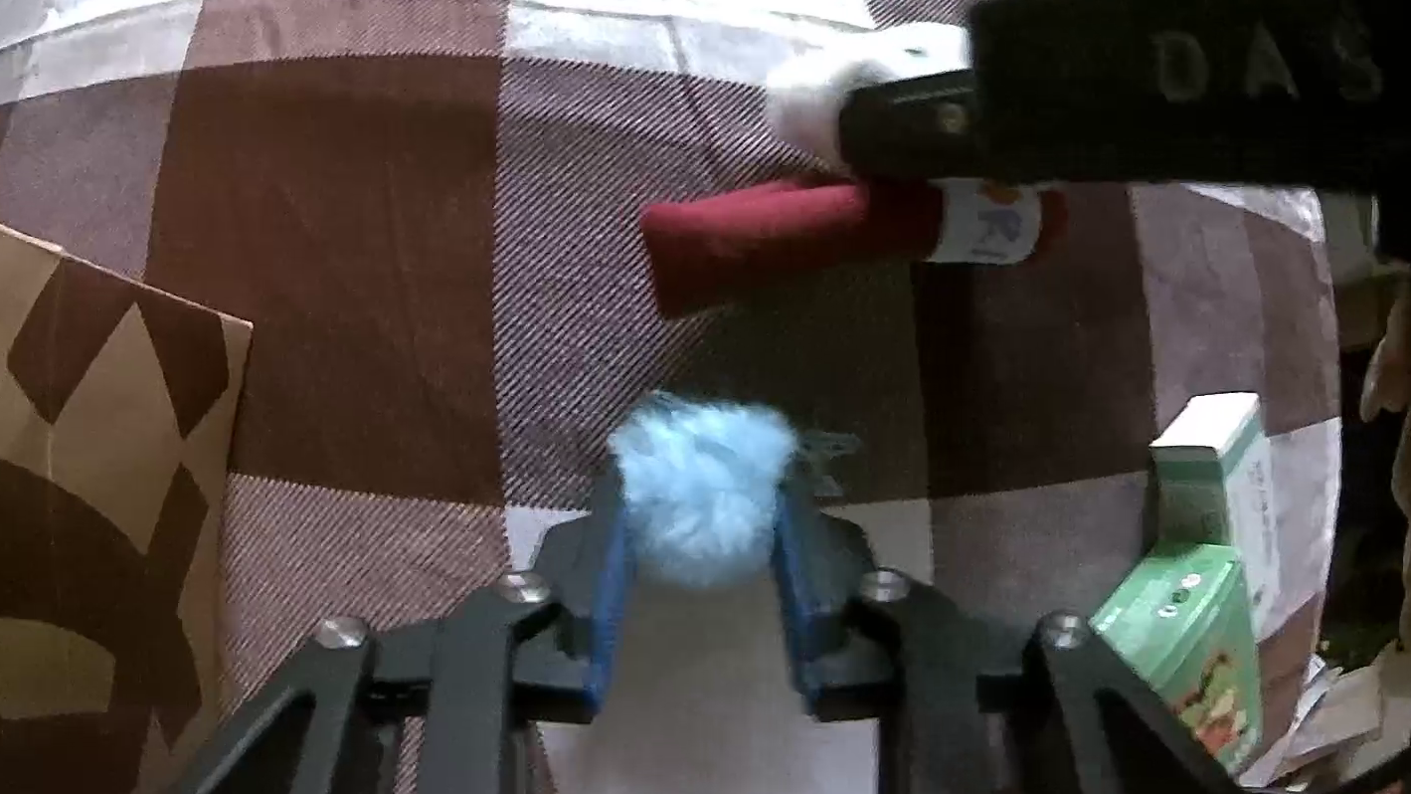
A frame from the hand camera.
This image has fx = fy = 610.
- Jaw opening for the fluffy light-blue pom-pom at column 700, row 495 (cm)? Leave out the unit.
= 2.8
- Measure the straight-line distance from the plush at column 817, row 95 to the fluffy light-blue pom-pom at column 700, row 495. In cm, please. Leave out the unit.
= 8.3
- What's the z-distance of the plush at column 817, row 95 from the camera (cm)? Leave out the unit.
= 12.2
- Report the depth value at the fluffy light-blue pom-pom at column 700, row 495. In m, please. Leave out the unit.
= 0.106
